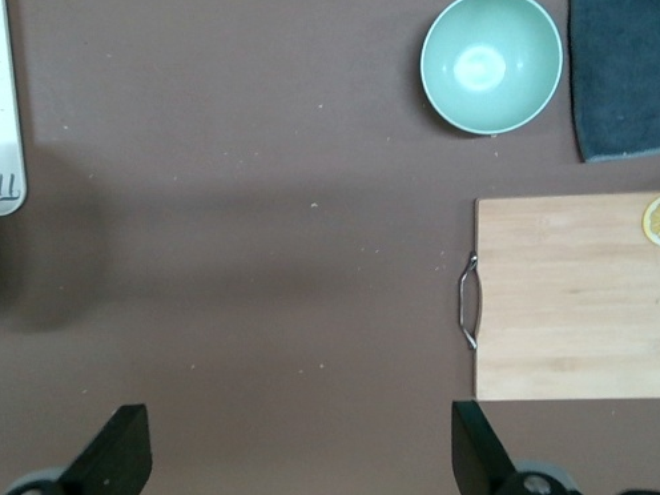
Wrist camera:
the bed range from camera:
bed not visible
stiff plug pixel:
not in view
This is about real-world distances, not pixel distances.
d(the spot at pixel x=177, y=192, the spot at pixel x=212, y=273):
101 millimeters
